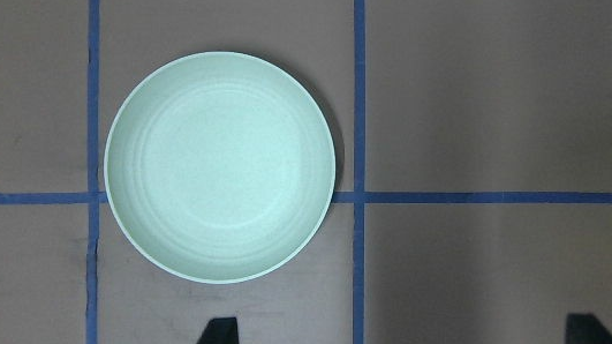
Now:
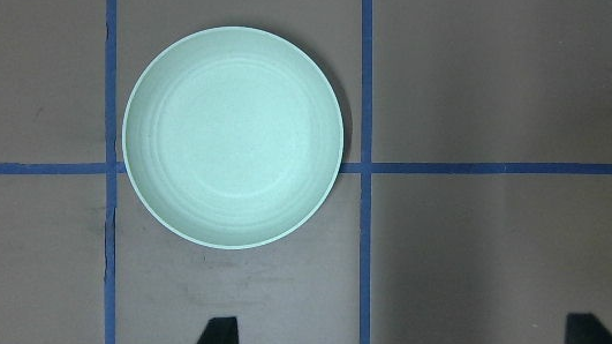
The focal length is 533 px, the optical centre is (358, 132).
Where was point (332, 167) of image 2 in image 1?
[324, 197]
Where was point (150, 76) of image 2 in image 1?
[133, 103]
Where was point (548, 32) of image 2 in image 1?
[546, 57]
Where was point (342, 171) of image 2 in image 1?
[334, 201]
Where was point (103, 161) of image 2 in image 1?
[84, 190]
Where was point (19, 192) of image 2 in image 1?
out of view
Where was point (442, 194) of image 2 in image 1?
[437, 224]
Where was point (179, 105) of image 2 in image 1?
[164, 132]
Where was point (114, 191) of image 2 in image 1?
[96, 221]
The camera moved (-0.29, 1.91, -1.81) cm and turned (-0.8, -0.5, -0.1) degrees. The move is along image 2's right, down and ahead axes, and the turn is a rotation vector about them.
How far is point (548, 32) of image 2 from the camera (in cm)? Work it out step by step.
Match in image 1: (546, 57)
Lens distortion: small
Without the rotation = (546, 57) rotated by (0.8, 0.5, 0.1) degrees = (552, 49)
Disparity in y = 49 - 32 = 17 px
Pixels from centre = 49 - 132 = -83 px
Depth = (focal length * move down - pixels from centre * move ahead) / disparity = (533 * 1.91 - (-83) * (-1.81)) / 17 = (1018.03 - 150.23) / 17 = 867.8 / 17 = 51.0 cm
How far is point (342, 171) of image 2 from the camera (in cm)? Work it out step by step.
Match in image 1: (334, 201)
Lens distortion: small
Without the rotation = (334, 201) rotated by (0.8, 0.5, 0.1) degrees = (339, 193)
Disparity in y = 193 - 171 = 22 px
Pixels from centre = 193 - 132 = 61 px
Depth = (focal length * move down - pixels from centre * move ahead) / disparity = (533 * 1.91 - 61 * (-1.81)) / 22 = (1018.03 - (-110.41)) / 22 = 1128.44 / 22 = 51.3 cm
